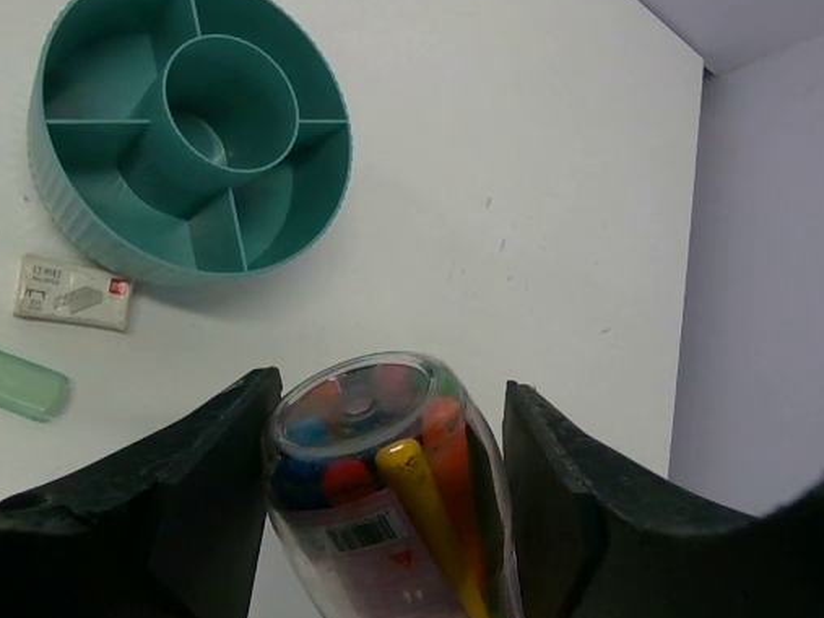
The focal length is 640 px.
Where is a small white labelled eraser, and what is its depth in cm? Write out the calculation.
Position in the image: (60, 291)
Edges: (69, 323), (78, 265)
Apparent size = √((78 - 69)² + (323 - 265)²) = 59 px
Actual size ≈ 3.1 cm
Distance from the camera = focal length · actual size / apparent size = 640 · 3.1 / 59 = 33.6 cm
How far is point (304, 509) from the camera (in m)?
0.121
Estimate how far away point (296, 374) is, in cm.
41.8
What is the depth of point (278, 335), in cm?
41.2
